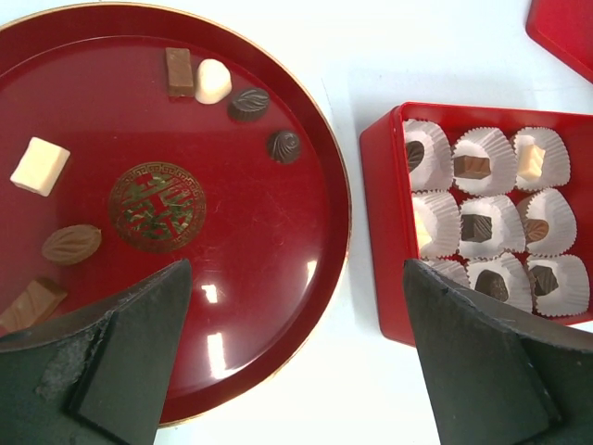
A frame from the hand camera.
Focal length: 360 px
- Nearest to the fingers out of the round glossy plate at column 278, row 241 and the crinkled paper cups at column 491, row 153? Format: JSON
- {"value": "round glossy plate"}
- i need the depth for the rectangular box at column 382, row 232
Use m. A rough figure will do. Format: JSON
- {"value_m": 0.31}
- What distance lies between the gold-green patterned medallion at column 156, row 206 and the tips of the gripper (m)? A rough figure will do. Format: JSON
- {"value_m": 0.17}
- How far left or right of the fingertips is the rectangular box at column 382, row 232 (m)? A rough figure will do. Format: JSON Count right as positive.
- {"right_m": 0.07}
